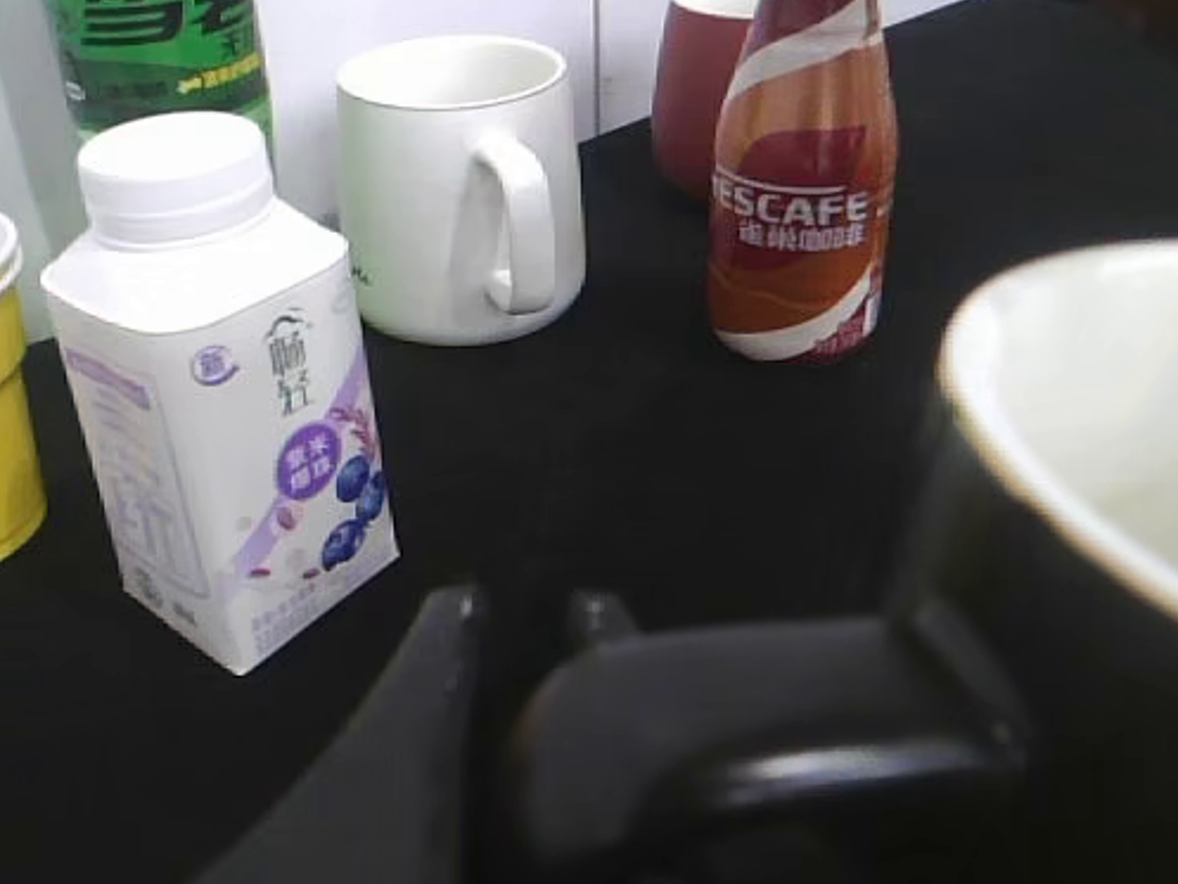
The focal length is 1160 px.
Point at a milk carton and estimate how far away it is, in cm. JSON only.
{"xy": [226, 404], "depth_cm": 24.9}
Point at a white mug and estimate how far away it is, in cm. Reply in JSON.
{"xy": [453, 181], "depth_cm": 38.1}
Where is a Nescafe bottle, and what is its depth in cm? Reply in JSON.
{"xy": [804, 143], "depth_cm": 35.6}
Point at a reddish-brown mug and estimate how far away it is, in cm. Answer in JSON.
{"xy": [712, 72], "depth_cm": 47.9}
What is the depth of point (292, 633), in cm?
28.4
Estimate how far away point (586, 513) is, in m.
0.324
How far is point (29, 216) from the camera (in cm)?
41.0
